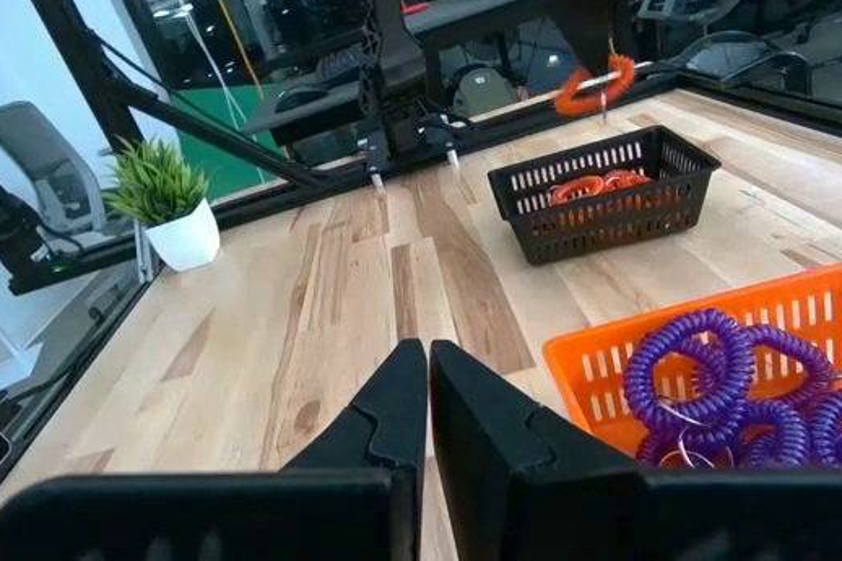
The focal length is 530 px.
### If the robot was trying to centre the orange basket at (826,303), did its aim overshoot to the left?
yes

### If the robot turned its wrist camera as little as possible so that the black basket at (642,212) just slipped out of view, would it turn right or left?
left

